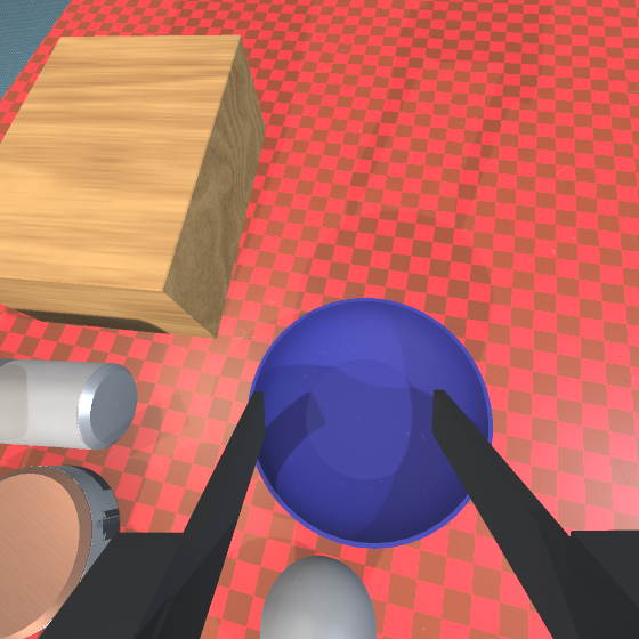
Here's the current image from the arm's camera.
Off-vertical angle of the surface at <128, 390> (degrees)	0
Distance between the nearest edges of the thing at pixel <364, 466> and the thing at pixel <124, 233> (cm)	5.3
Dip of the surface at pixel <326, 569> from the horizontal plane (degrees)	68
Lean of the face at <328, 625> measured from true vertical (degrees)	67
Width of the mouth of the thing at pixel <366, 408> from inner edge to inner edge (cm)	12.9
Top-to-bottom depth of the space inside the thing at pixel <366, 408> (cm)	3.9
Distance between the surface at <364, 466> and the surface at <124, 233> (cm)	19.8
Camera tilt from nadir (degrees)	22
